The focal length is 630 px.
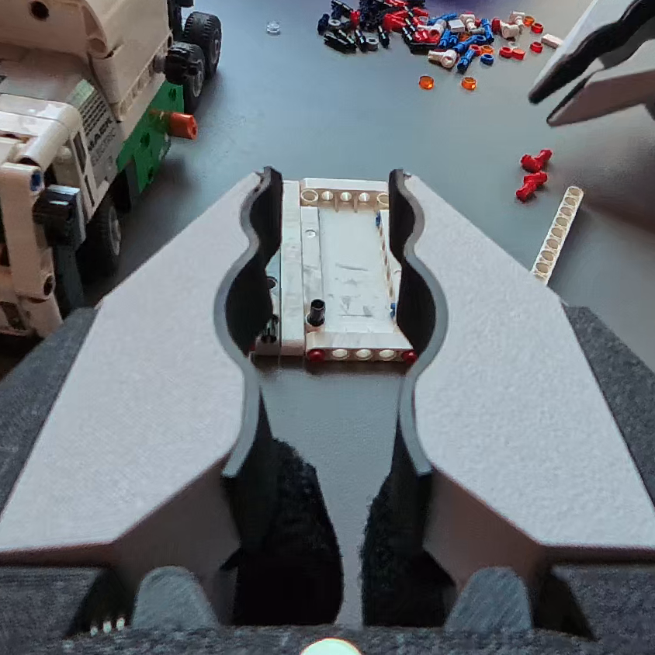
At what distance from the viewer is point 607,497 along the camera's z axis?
7.0cm

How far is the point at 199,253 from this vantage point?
0.349 feet

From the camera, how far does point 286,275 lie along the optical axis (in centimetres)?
22.7

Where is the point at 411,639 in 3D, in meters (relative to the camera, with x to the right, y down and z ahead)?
(0.007, 0.025, 0.056)

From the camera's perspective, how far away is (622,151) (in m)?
0.310

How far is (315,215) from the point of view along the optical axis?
248 millimetres

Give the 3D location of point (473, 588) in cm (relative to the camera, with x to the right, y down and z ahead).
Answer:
(1.4, 2.4, 6.3)

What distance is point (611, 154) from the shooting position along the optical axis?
0.308m

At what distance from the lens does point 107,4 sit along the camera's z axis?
175mm

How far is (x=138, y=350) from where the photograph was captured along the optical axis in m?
0.089

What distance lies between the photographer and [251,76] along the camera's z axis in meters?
0.317

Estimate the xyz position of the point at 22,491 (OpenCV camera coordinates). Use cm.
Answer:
(-3.3, 1.7, 7.2)
